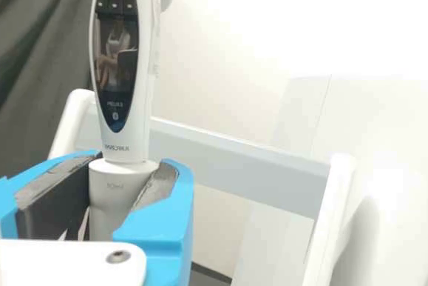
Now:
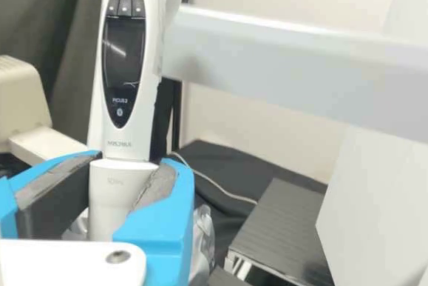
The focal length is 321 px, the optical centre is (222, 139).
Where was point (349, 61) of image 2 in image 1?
[238, 156]
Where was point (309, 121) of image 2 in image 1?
[222, 217]
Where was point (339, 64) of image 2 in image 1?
[233, 158]
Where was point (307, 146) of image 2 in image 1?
[221, 241]
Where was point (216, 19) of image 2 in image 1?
[155, 123]
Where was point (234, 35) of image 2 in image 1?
[167, 134]
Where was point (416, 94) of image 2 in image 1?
[276, 178]
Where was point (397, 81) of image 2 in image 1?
[265, 170]
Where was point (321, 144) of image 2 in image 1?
[233, 239]
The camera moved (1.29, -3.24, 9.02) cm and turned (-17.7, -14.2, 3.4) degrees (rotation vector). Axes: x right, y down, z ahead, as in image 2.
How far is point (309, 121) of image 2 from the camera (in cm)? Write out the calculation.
Same point in image 1: (222, 217)
Lens distortion: small
Corrected for the turn = (222, 217) rotated by (17.7, 14.2, -3.4) degrees = (304, 114)
Disparity in y = 114 − 121 = -7 px, too small to triangulate
Estimated depth ≈ 101.6 cm
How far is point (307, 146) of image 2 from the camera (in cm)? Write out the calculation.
Same point in image 1: (221, 241)
Lens distortion: small
Corrected for the turn = (221, 241) rotated by (17.7, 14.2, -3.4) degrees = (304, 137)
Disparity in y = 137 − 146 = -9 px, too small to triangulate
Estimated depth ≈ 104.5 cm
